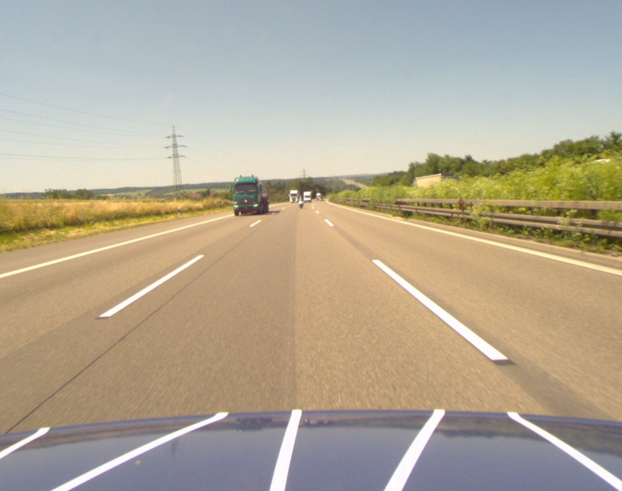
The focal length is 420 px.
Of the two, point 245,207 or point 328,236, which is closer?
point 328,236

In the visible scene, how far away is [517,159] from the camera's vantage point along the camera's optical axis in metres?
63.8

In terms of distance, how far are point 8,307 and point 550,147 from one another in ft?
204

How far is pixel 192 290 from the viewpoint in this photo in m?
7.83

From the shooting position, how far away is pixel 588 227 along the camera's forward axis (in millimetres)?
9694

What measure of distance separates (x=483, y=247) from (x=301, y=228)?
1032 centimetres

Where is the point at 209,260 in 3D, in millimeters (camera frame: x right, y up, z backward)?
(-2738, -368, -11345)

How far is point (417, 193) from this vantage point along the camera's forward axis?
28731mm

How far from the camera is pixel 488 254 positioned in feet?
36.1

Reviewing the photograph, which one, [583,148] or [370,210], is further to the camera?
[583,148]

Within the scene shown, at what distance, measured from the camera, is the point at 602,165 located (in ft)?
35.4

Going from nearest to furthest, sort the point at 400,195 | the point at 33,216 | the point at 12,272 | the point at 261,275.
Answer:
the point at 261,275 → the point at 12,272 → the point at 33,216 → the point at 400,195

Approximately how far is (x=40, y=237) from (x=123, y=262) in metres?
11.9

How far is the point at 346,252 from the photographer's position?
12193mm

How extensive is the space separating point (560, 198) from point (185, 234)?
1563cm

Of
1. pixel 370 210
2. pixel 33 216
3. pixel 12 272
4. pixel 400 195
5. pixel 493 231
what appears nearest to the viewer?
pixel 12 272

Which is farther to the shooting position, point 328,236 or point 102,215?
point 102,215

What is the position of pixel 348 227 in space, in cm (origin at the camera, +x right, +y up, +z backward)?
(182, 101, -2119)

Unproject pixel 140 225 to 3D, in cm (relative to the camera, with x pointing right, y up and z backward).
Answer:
(-1139, 138, -2769)

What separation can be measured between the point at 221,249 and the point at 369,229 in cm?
792

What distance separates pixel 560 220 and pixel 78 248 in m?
16.2

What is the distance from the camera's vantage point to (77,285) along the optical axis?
8658 mm

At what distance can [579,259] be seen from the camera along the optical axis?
9295 millimetres
